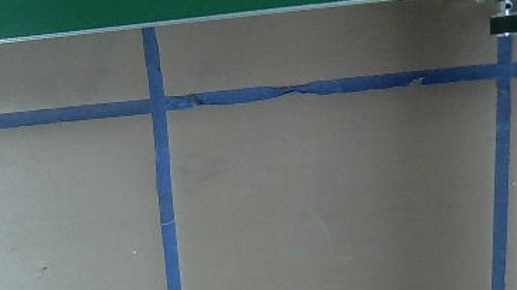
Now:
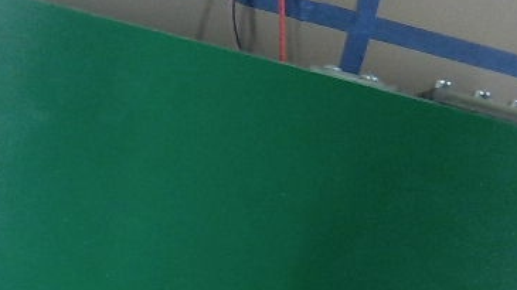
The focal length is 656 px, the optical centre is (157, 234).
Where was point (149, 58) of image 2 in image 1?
out of view
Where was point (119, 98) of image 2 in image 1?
out of view
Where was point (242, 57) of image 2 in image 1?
out of view
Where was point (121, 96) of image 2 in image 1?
out of view
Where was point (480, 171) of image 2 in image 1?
out of view
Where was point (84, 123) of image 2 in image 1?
out of view
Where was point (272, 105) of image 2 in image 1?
out of view
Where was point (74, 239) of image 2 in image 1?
out of view
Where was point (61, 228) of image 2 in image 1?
out of view
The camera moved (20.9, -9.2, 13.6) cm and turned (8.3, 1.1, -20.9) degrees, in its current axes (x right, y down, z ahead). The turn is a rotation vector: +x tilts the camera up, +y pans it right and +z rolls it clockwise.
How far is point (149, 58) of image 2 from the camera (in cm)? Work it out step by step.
Match in image 1: out of view, so can't triangulate
Estimated depth ~ 23.2 cm
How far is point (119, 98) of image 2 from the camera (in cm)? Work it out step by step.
Match in image 1: out of view, so can't triangulate
Estimated depth ~ 23.5 cm
